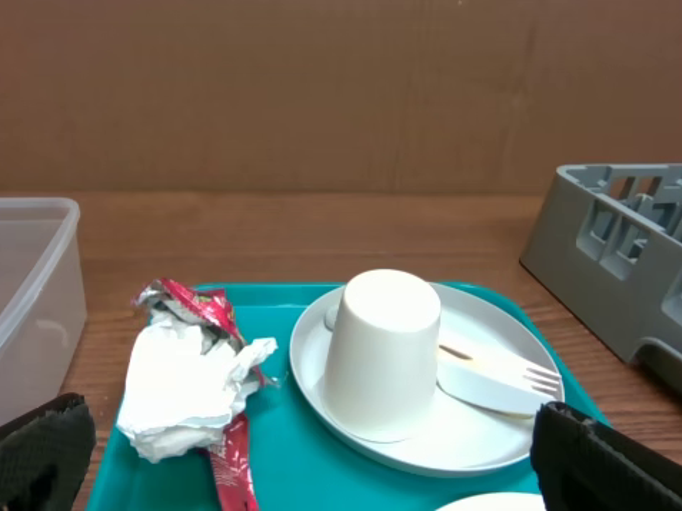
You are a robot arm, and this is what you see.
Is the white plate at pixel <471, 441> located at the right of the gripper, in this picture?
yes
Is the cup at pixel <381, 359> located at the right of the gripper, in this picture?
yes
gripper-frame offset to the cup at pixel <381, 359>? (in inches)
right: 1.5 in / down: 3.6 in / forward: 5.2 in
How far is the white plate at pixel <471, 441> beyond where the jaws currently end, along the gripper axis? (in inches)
5.2 in
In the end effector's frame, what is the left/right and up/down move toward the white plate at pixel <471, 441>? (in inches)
right: 3.8 in / down: 6.1 in
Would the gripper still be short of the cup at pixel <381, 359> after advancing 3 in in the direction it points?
yes
